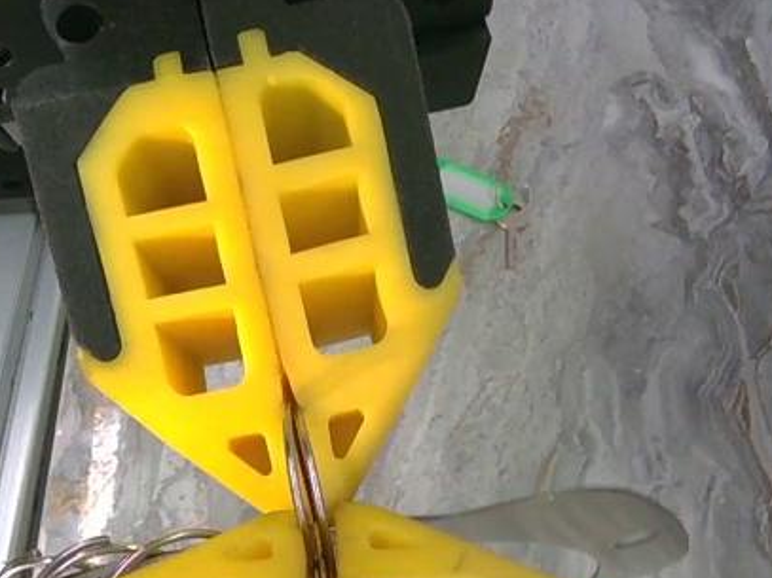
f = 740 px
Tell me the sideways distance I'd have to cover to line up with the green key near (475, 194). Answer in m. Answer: It comes to 0.071 m to the right.
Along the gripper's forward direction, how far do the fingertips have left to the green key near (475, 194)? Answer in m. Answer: Close to 0.244 m.
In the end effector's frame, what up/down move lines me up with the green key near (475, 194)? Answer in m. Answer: Move the gripper 0.041 m down.
